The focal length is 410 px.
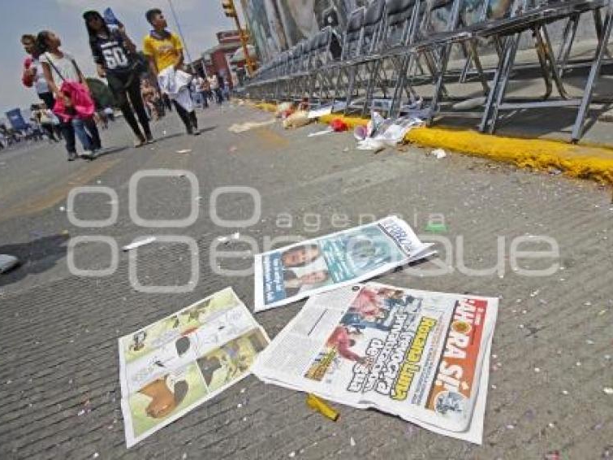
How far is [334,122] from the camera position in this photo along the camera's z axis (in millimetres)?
4337

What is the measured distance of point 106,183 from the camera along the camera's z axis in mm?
4234

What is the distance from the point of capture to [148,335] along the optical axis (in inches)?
55.5

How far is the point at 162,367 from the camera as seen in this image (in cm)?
123

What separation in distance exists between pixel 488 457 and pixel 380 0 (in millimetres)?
5044

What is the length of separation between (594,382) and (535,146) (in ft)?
4.84

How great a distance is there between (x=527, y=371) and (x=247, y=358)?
73 cm

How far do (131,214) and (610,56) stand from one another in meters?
4.13

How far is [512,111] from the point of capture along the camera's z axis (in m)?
2.97

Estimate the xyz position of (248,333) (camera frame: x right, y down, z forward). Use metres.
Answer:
(-0.19, 0.33, 1.31)

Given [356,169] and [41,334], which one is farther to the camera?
[356,169]

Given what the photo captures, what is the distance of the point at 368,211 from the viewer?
2069mm

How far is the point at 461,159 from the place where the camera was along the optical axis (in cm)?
247

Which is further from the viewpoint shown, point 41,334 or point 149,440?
point 41,334

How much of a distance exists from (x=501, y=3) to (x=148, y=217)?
364 cm

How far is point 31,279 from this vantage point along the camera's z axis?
2.16 meters

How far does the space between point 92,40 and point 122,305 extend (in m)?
5.08

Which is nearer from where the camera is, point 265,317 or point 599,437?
point 599,437

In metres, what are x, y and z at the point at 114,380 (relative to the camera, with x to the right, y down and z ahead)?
(-0.59, 0.46, 1.24)

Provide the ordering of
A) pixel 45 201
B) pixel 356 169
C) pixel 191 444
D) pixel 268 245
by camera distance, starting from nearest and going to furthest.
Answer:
1. pixel 191 444
2. pixel 268 245
3. pixel 356 169
4. pixel 45 201

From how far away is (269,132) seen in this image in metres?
5.54

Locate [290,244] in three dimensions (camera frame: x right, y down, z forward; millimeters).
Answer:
(-77, 67, 1928)

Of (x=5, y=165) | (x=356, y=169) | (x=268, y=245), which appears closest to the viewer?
(x=268, y=245)
